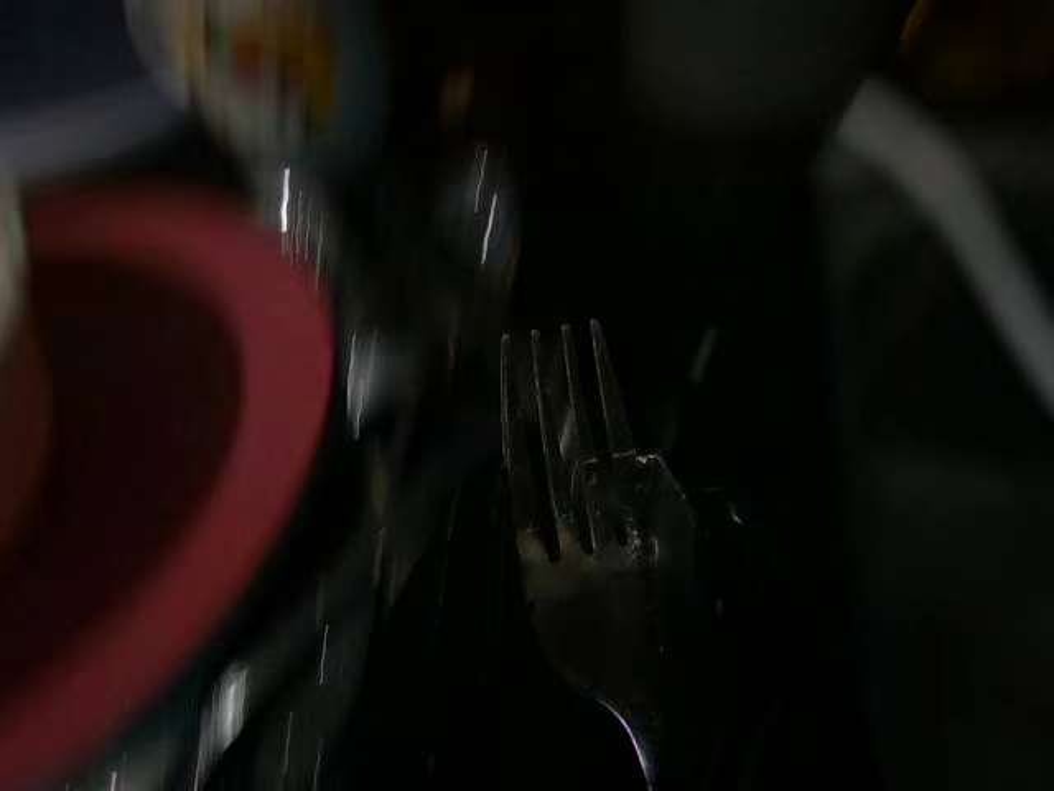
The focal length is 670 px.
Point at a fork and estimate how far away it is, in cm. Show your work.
Location: (601, 514)
Edges: (522, 571), (692, 543)
Span in the image = √((692 - 522)² + (571 - 543)²) = 172 px
Physical span ≈ 2.1 cm
Distance from the camera = focal length × physical span / span in the image = 670 × 2.1 / 172 = 8.2 cm
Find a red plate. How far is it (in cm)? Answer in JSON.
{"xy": [195, 454], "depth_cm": 17.8}
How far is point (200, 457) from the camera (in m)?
0.18
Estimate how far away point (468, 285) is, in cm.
22.1
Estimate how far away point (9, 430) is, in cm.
14.4
